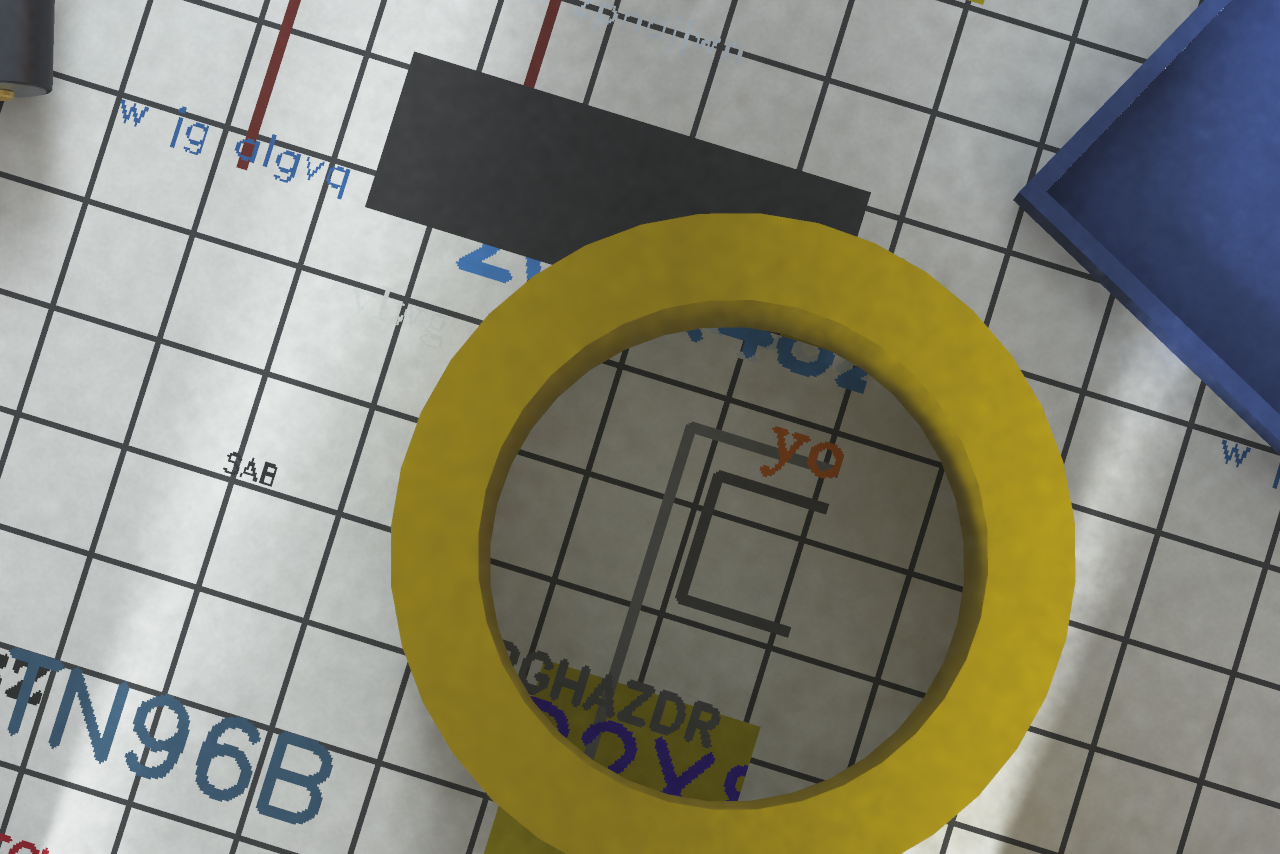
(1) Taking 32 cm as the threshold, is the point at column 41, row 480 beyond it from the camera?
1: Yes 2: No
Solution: 1
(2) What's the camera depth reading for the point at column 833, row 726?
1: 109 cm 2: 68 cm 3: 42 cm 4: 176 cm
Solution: 2
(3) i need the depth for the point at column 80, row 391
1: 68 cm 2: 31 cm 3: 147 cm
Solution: 1
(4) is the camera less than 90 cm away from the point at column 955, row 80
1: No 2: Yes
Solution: 2
